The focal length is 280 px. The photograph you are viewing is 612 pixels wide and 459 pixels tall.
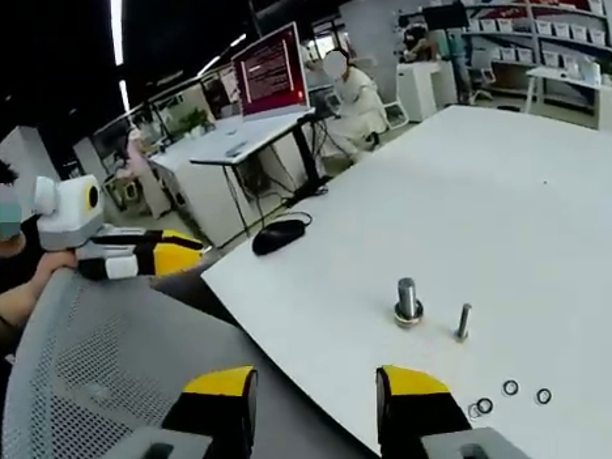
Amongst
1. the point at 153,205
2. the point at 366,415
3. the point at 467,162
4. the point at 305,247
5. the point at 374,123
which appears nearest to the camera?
the point at 366,415

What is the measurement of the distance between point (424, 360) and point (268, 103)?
0.765 m

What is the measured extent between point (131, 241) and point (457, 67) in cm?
456.4

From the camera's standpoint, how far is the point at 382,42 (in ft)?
12.642

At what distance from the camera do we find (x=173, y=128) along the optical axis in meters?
4.129

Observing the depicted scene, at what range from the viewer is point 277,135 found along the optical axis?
2.048 feet

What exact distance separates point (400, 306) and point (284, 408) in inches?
7.19

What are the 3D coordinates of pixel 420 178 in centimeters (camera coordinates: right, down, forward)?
(26.0, -12.0, 58.7)

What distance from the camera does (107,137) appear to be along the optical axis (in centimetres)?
395.1

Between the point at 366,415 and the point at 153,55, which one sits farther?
the point at 153,55

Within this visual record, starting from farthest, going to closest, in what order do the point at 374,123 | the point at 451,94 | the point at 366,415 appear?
1. the point at 451,94
2. the point at 374,123
3. the point at 366,415

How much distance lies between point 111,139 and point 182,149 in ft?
8.876

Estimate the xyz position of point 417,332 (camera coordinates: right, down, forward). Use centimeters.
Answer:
(13.5, 12.2, 29.5)

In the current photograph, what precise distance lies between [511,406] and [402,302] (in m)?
0.179

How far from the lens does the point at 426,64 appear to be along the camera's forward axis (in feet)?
10.126

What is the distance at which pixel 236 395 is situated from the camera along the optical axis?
7.7 cm

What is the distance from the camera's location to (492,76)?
3496 mm

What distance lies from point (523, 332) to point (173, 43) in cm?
548.9

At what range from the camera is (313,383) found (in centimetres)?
28.5

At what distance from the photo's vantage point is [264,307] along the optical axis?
415 mm

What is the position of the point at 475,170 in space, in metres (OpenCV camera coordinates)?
(0.393, -0.144, 0.548)

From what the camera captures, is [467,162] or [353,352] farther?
[467,162]

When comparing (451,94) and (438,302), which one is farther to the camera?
(451,94)
